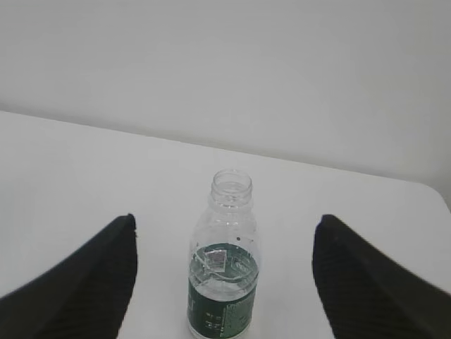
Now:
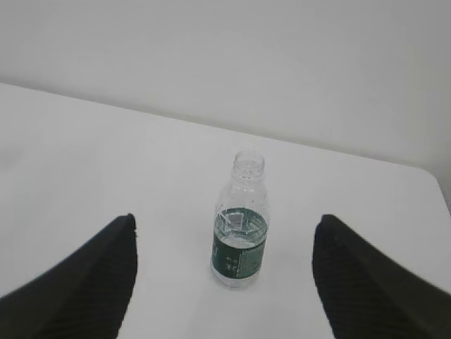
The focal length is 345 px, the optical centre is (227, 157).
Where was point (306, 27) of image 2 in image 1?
[290, 29]
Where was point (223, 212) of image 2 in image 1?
[200, 253]
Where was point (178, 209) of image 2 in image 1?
[147, 246]
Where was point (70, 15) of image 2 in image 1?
[20, 21]
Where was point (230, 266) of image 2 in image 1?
[211, 324]
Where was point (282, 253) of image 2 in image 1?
[276, 296]
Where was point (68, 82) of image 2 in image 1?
[21, 100]
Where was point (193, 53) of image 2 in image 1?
[164, 62]
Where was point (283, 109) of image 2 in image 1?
[268, 123]
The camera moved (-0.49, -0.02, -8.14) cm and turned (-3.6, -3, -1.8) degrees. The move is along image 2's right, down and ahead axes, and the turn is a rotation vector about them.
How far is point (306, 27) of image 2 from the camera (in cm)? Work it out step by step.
Same point in image 1: (290, 29)
Lens distortion: small
With the camera's turn undone = (290, 29) rotated by (3.6, 3, 1.8) degrees = (315, 4)
Parallax in y = 4 - 27 = -23 px
Pixels from centre = 4 - 157 = -153 px
Depth = (focal length * move down - pixels from centre * move ahead) / parallax = (345 * (-0.02) - (-153) * (-8.14)) / (-23) = (-6.9 - 1245.42) / (-23) = -1252.32 / (-23) = 54.4 cm
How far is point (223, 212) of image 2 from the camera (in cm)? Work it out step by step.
Same point in image 1: (200, 253)
Lens distortion: small
With the camera's turn undone = (200, 253) rotated by (3.6, 3, 1.8) degrees = (216, 229)
Parallax in y = 229 - 212 = 17 px
Pixels from centre = 229 - 157 = 72 px
Depth = (focal length * move down - pixels from centre * move ahead) / parallax = (345 * (-0.02) - 72 * (-8.14)) / 17 = (-6.9 - (-586.08)) / 17 = 579.18 / 17 = 34.1 cm
